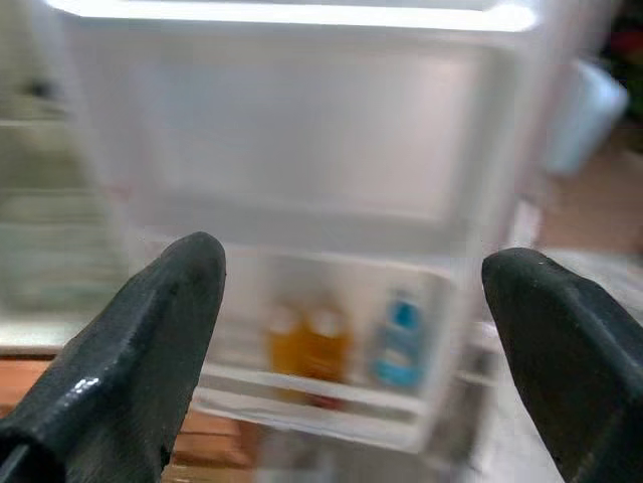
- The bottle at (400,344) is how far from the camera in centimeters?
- 48.7 centimeters
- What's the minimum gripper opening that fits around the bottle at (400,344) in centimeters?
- 5.7 centimeters
